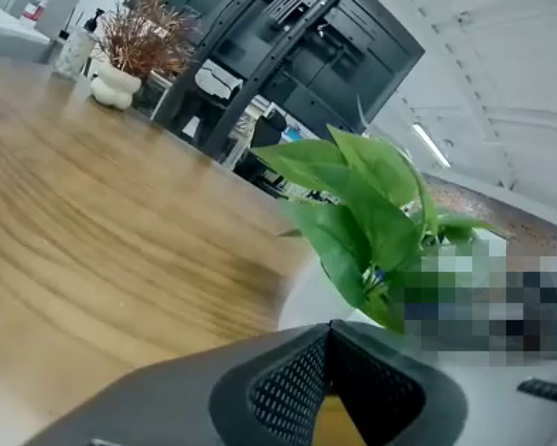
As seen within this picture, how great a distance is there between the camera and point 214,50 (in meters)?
0.67

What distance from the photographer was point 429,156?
11.998 ft

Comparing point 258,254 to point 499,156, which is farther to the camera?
point 499,156

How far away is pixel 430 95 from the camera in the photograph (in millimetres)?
2478

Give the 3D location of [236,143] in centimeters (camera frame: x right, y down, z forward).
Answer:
(-45.8, -83.2, 222.1)

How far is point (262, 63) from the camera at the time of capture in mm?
616

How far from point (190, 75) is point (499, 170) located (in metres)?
4.57

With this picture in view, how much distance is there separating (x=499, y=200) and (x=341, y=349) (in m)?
4.62

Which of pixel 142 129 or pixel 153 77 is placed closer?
pixel 142 129

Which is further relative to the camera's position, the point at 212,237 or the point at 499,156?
the point at 499,156

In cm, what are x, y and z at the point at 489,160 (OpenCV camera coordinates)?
(361.0, -112.8, 250.9)

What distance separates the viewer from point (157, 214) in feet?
0.77

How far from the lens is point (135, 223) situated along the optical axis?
20.0 cm

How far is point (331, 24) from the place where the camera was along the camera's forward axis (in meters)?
0.59

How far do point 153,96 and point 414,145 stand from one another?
4.40 meters

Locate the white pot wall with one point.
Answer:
(303, 293)

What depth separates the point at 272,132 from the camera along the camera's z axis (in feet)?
7.04

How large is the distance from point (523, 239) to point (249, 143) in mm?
4209
